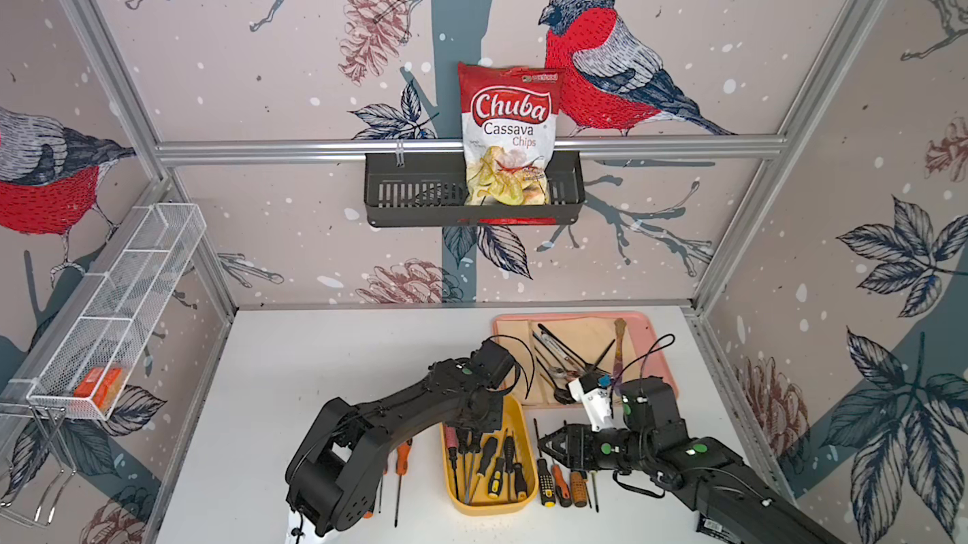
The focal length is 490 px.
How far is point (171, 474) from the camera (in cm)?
99.4
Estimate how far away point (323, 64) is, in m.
0.87
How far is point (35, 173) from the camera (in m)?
0.71
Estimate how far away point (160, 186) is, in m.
0.96
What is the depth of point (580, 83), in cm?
89.6
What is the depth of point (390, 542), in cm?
87.7
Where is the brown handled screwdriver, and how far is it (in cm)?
(580, 492), 90.1 cm
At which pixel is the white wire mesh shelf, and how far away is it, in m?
(90, 351), 0.741 m
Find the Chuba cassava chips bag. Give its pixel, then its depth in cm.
(510, 113), 83.0 cm
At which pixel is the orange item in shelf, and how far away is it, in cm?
(109, 382), 67.9 cm
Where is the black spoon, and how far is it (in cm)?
(591, 371), 109.5 cm
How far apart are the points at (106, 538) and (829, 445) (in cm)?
125.9
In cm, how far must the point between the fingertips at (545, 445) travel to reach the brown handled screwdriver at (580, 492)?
15.8
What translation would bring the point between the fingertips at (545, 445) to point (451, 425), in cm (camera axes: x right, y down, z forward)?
-15.3, -2.1, 7.5
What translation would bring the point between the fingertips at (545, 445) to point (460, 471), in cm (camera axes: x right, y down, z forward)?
-13.5, 7.5, 12.5
